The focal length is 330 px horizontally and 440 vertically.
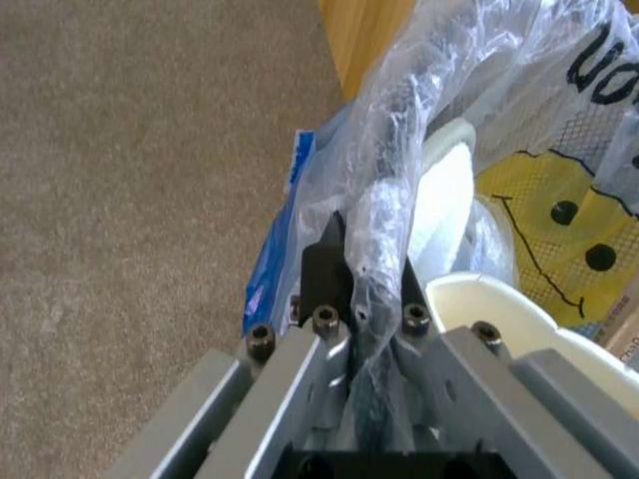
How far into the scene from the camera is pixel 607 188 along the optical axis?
18.5cm

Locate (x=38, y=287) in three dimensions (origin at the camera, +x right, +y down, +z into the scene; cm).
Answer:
(-31.3, 3.8, 35.8)

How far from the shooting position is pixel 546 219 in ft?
0.687

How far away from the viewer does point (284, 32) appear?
563mm

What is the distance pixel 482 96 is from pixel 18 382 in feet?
1.487

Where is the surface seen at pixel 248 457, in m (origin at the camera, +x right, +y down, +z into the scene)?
(-0.013, 0.031, 0.062)

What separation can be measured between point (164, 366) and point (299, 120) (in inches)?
12.67

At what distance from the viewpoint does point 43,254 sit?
37.0 cm

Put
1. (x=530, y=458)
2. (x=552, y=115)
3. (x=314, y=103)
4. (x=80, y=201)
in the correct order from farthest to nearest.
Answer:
(x=314, y=103) > (x=80, y=201) > (x=552, y=115) > (x=530, y=458)

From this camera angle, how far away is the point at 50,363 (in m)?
0.338

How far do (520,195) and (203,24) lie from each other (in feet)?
1.695

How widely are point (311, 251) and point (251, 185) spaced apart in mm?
354

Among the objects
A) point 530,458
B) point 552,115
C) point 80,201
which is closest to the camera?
point 530,458

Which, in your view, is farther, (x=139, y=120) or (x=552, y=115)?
(x=139, y=120)

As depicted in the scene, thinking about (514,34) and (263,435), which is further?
(514,34)

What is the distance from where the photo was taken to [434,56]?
0.129m

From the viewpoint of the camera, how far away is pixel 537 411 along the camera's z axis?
6.7cm

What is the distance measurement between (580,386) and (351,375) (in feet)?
0.191

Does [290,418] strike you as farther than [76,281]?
No

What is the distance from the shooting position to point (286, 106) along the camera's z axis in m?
0.511

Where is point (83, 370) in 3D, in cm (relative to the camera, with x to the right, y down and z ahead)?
(-25.1, 10.4, 34.3)

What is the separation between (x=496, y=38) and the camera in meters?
0.143
